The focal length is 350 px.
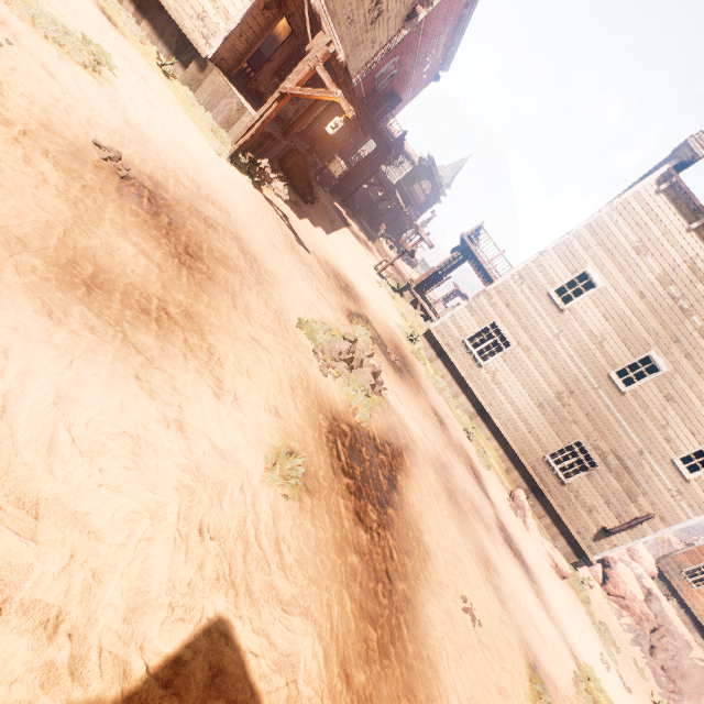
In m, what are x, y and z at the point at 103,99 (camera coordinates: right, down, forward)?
(-3.84, -3.91, 5.45)

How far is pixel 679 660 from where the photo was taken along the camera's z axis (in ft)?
50.4

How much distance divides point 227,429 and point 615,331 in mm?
15642

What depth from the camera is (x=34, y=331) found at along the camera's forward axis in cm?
251

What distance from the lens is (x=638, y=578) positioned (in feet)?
64.9

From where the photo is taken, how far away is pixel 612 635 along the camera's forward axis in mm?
13906

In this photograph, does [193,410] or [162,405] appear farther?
[193,410]

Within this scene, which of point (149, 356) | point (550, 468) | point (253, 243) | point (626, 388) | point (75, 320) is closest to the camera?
point (75, 320)

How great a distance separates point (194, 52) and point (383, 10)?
875 centimetres

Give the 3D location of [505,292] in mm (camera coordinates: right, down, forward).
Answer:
(6505, -2541, 14922)

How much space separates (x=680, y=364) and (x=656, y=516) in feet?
20.1

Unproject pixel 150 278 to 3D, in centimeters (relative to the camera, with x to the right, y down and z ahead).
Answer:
(-223, -81, 389)

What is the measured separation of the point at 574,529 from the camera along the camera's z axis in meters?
15.0

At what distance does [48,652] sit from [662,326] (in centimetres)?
1786

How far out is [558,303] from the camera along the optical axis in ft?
47.0

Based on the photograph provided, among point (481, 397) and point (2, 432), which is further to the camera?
point (481, 397)

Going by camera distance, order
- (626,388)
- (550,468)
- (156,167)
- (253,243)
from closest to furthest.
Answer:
(156,167) < (253,243) < (626,388) < (550,468)

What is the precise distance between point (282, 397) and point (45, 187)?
3245 mm

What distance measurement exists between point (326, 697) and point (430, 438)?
701 centimetres

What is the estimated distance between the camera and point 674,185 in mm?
12828

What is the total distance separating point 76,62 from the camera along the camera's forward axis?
5.41 metres

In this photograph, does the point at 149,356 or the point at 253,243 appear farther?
the point at 253,243

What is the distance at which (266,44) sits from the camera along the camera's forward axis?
17.0m
